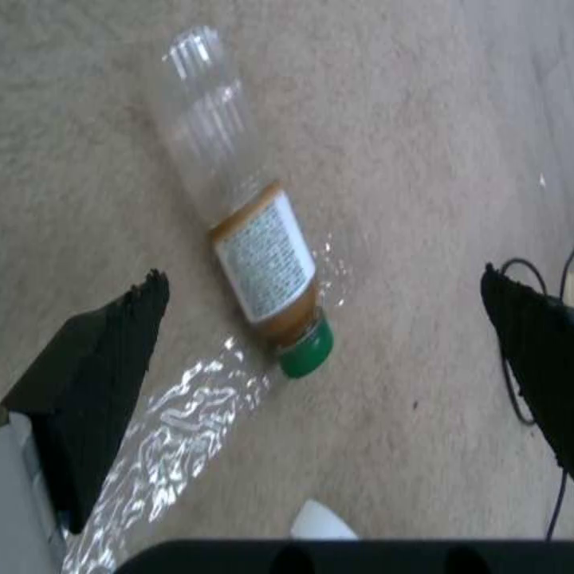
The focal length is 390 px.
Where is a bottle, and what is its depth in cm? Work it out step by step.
Pixel: (206, 126)
Edge pixels: (202, 221), (282, 188)
Apparent size = √((282 − 202)² + (221 − 188)²) = 87 px
Real size ≈ 5.8 cm
Depth = focal length × real size / apparent size = 390 × 5.8 / 87 = 26.0 cm
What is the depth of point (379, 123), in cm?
42.7
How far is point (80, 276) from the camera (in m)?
0.209
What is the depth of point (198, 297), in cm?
25.6
